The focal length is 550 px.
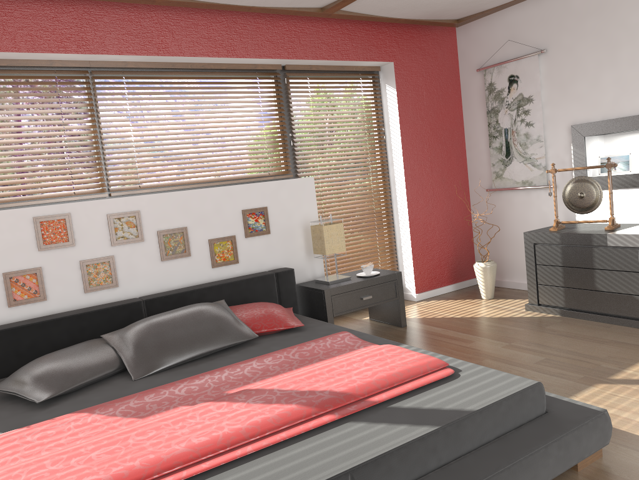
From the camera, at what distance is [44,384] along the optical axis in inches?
99.7

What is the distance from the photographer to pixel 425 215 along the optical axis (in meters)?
5.01

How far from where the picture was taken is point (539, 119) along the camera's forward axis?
14.9 ft

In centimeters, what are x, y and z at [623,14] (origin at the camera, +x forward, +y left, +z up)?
(389, -214, 158)

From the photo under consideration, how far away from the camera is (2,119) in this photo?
335 centimetres

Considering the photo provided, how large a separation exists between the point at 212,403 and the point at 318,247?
2018 millimetres

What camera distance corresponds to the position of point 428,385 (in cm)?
220

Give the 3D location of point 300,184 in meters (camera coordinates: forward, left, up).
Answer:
(4.17, 0.14, 0.42)

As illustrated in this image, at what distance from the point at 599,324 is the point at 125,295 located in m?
3.12

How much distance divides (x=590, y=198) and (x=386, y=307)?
1.66m

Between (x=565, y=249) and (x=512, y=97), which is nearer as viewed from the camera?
(x=565, y=249)

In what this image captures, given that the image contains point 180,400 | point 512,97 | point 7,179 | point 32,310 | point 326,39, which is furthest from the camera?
point 512,97

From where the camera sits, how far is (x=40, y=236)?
323 cm

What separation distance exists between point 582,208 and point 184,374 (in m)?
3.00

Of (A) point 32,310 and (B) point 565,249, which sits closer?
(A) point 32,310

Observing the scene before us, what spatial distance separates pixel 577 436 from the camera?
6.50 ft

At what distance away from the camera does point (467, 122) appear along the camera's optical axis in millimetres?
5197

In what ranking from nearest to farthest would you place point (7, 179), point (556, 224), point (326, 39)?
1. point (7, 179)
2. point (556, 224)
3. point (326, 39)

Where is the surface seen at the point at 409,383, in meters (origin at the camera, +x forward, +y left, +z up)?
(2.19, -0.36, -0.57)

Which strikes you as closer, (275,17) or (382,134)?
(275,17)

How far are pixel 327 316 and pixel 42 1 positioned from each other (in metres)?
2.63

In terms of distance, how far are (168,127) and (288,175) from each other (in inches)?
39.4

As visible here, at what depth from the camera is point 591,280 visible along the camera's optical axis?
3792 millimetres
